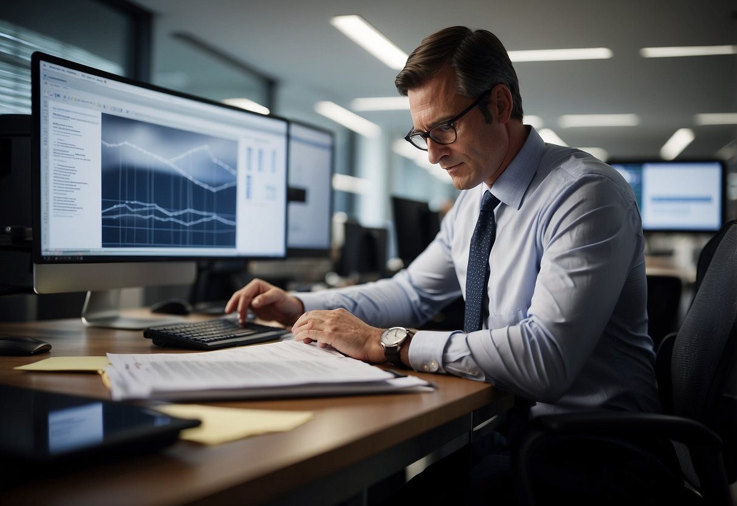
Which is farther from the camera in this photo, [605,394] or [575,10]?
[575,10]

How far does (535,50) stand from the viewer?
524 cm

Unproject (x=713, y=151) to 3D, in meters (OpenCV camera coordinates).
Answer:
(5.97, -1.76, 9.89)

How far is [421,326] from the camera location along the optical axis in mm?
1713

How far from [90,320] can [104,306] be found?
0.21 ft

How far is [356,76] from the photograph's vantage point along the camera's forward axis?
20.9 feet

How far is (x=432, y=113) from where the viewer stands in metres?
1.15

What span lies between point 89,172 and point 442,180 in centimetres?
1286

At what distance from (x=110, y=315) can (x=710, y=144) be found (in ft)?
33.7

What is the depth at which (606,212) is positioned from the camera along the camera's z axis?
0.97 m

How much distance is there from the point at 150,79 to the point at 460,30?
421 cm

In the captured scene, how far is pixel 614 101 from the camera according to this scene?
6961 millimetres

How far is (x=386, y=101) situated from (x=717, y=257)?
21.6ft

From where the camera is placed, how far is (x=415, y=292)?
1.51 m

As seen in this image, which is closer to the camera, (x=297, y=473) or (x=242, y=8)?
(x=297, y=473)

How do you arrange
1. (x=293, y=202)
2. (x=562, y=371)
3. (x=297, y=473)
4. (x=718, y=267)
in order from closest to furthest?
(x=297, y=473) → (x=562, y=371) → (x=718, y=267) → (x=293, y=202)

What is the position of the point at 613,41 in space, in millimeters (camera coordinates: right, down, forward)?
(2123, -1836, 4953)

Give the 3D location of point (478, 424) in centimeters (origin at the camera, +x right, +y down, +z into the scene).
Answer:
(17, 27, 89)

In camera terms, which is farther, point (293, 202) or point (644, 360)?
point (293, 202)

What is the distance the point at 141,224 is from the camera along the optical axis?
1319 millimetres

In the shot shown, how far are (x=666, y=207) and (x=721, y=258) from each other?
8.65 ft

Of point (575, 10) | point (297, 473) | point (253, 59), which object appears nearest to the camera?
point (297, 473)

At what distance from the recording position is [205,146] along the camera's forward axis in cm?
145
